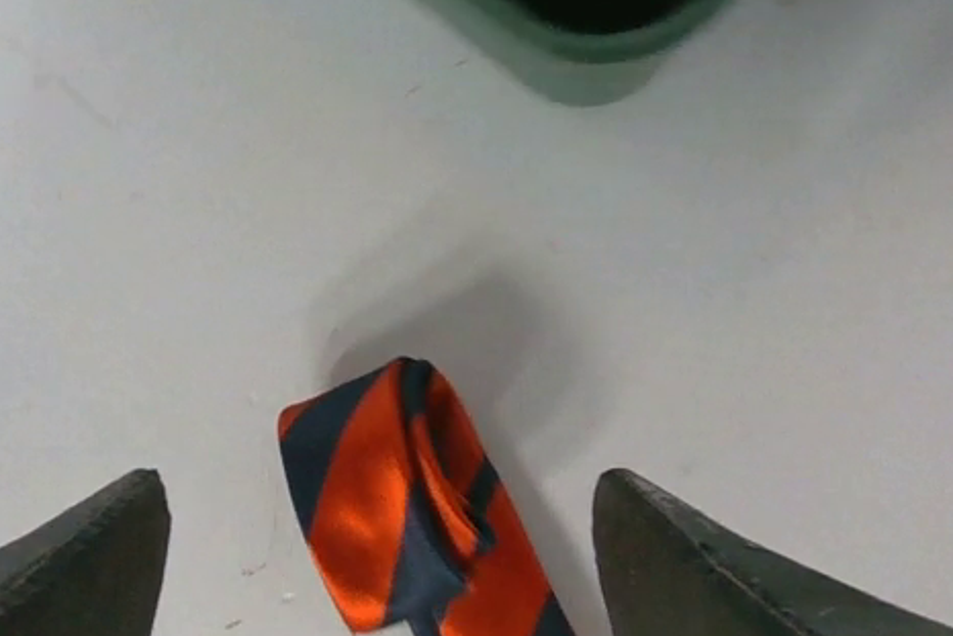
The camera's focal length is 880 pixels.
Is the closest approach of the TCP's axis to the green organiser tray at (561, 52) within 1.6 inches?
No
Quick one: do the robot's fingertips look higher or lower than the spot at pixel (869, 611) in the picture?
Higher
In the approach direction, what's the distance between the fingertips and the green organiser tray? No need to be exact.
3 inches
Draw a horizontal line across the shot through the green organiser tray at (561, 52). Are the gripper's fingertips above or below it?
Below
